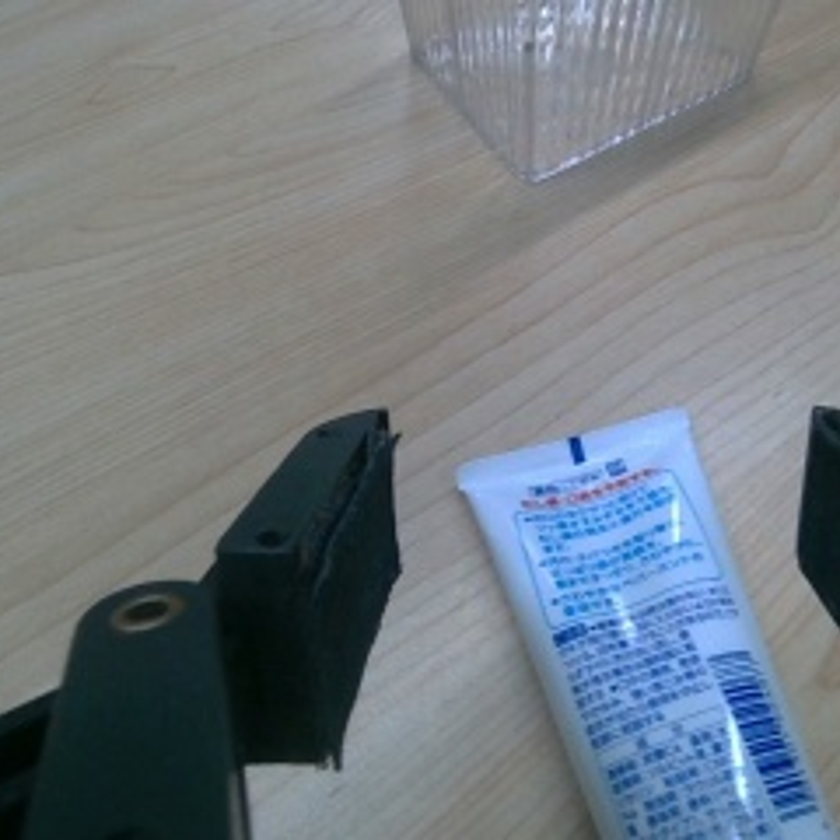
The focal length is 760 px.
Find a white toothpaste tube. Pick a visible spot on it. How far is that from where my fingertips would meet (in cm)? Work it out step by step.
Where the fingertips would meet: pixel (586, 470), depth ≈ 11.4 cm
White toothpaste tube: pixel (589, 502), depth ≈ 18.9 cm
Forward = object depth - fingertip depth = 18.9 - 11.4 = 7.5 cm
Right of the fingertips ≈ 0.7 cm
Down from the fingertips ≈ 1.3 cm
Total distance = sqrt(forward^2 + right^2 + down^2) = sqrt(7.5^2 + 0.7^2 + 1.3^2) = 7.6 cm
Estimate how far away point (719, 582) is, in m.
0.17
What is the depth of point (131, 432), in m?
0.20
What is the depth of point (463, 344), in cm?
21.8
